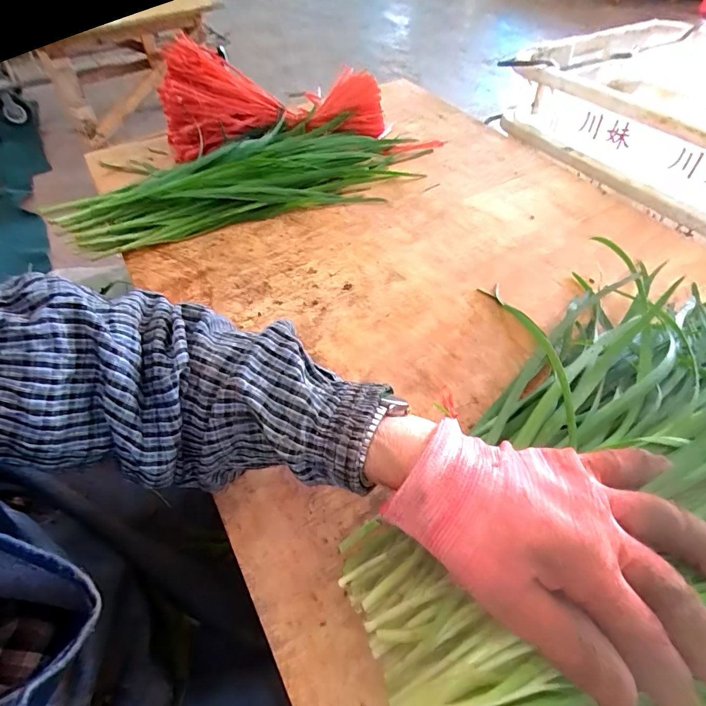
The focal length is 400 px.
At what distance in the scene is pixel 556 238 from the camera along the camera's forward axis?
495 mm

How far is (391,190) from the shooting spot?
1.779ft

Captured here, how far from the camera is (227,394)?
22.2 cm

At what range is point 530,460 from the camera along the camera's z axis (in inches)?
8.53

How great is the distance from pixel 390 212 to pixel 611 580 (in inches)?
17.57

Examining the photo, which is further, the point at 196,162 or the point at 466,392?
the point at 196,162

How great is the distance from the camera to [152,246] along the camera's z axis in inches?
18.43

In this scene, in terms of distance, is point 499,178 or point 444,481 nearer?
point 444,481

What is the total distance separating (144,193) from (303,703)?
1.704ft

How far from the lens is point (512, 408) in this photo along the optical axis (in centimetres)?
31.0

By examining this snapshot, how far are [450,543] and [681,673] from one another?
0.337 ft

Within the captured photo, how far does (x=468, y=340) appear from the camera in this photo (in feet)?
1.297

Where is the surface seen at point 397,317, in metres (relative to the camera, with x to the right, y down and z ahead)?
(0.046, -0.036, 0.415)

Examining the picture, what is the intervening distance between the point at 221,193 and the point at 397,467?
1.352ft

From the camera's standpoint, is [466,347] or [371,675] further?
[466,347]

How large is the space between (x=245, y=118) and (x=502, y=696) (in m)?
0.647

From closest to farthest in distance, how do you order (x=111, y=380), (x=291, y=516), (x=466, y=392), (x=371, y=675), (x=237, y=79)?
(x=111, y=380) → (x=371, y=675) → (x=291, y=516) → (x=466, y=392) → (x=237, y=79)

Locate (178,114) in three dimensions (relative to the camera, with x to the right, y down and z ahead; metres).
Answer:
(-0.234, -0.320, 0.541)

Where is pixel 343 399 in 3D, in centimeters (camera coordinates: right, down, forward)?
(-0.5, 2.7, 23.1)

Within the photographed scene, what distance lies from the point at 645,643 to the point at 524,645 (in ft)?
0.158

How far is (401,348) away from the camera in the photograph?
39.1 cm

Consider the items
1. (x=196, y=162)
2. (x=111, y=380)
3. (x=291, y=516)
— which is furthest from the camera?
(x=196, y=162)

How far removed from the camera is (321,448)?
21.8cm
